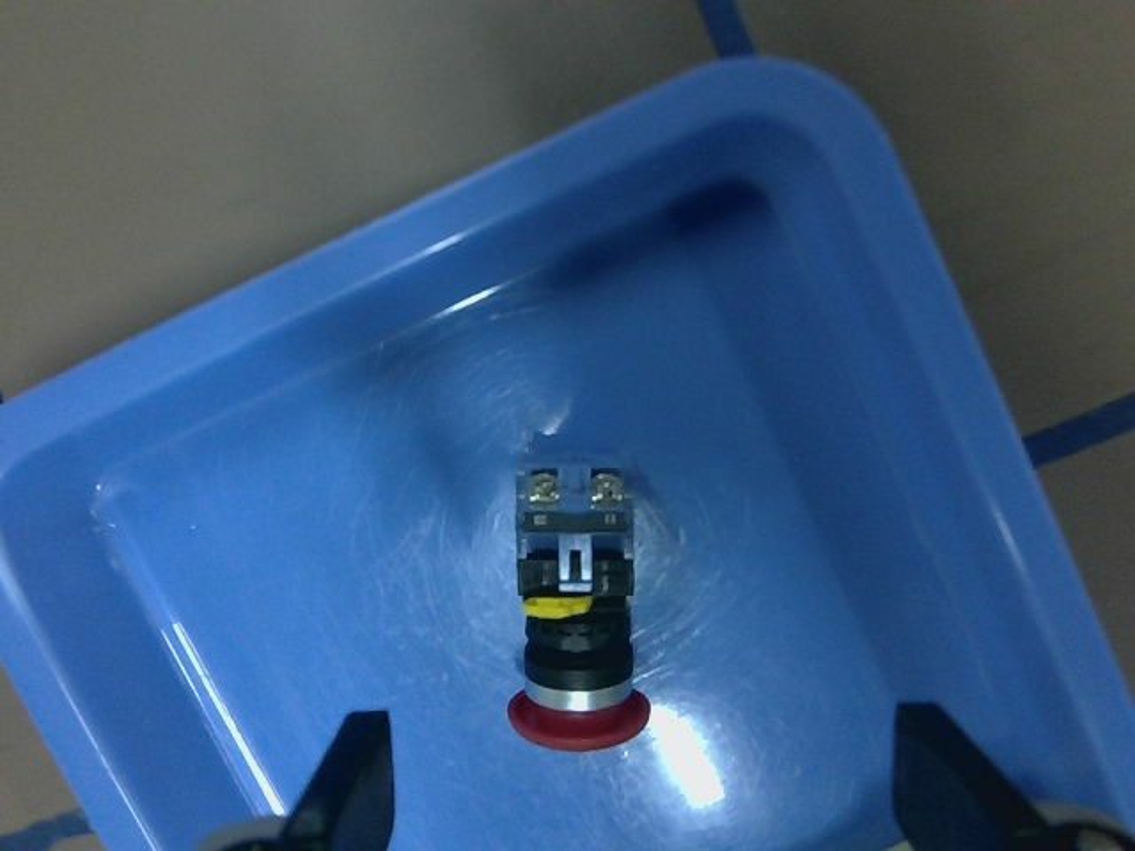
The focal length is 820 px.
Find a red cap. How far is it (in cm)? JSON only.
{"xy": [550, 727], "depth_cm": 21.1}
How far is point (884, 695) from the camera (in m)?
0.242
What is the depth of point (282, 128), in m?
0.228
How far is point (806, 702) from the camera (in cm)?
24.3
